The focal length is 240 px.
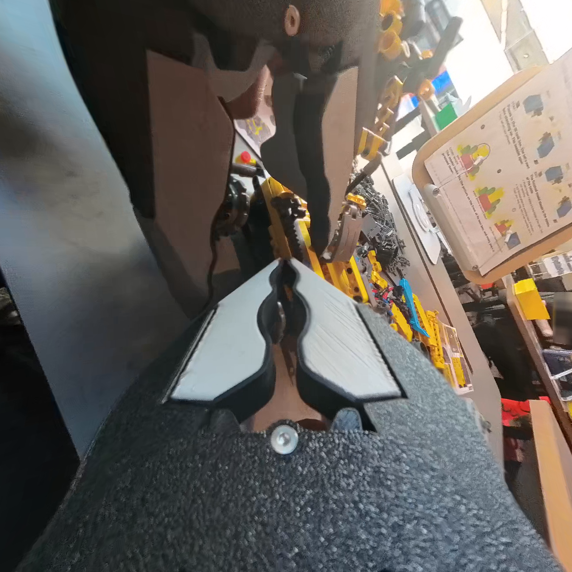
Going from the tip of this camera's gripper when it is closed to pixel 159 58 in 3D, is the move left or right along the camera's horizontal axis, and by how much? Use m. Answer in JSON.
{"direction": "left", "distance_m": 0.030}

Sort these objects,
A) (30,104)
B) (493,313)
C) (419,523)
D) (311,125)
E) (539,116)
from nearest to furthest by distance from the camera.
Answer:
(419,523) → (311,125) → (30,104) → (539,116) → (493,313)

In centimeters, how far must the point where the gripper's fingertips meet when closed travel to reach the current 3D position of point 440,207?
42.9

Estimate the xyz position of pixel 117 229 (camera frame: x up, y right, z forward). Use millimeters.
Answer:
(31, -94, 134)

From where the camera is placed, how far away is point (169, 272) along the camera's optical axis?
9.5 cm

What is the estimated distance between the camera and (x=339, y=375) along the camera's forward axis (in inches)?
2.76

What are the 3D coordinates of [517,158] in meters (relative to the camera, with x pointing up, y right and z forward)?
(0.225, 0.411, 0.426)

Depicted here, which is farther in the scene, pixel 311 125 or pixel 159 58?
pixel 311 125

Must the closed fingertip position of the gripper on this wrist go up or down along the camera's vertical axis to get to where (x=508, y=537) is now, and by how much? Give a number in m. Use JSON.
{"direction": "down", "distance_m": 0.058}

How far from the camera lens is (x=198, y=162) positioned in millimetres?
75

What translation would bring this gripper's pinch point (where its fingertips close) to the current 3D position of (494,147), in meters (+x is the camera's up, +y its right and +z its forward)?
(0.227, 0.365, 0.266)

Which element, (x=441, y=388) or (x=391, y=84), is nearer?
(x=441, y=388)

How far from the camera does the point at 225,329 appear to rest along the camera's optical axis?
0.281ft

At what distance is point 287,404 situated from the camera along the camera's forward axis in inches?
6.94

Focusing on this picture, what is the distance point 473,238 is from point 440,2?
2765 millimetres

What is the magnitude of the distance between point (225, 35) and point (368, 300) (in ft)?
0.557

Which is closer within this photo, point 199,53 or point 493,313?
point 199,53

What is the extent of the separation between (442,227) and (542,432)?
0.481 meters

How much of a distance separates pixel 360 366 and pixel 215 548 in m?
0.052

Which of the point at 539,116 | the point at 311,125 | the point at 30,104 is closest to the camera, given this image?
the point at 311,125

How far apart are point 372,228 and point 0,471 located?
384 mm

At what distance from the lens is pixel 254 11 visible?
0.062 m

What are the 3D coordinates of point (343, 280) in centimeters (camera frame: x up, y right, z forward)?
(0.4, 4.3, 17.9)

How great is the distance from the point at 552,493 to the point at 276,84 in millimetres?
689

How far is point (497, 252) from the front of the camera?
49.6cm

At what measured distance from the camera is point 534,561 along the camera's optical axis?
40 mm

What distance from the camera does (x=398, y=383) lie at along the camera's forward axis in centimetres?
6.8
